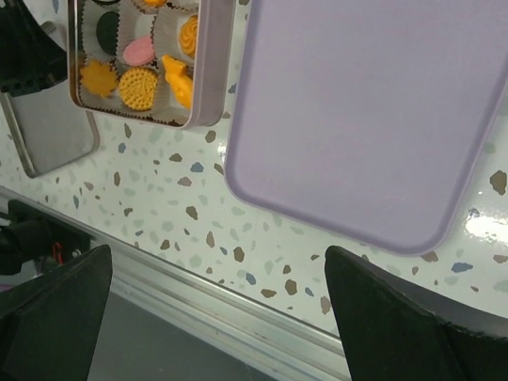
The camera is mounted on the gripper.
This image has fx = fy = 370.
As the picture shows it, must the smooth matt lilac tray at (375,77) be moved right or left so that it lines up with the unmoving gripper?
left
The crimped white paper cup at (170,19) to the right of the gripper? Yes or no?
no
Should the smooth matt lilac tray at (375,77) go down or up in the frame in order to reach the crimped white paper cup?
up
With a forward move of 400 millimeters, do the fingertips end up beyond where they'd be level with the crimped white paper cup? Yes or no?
yes
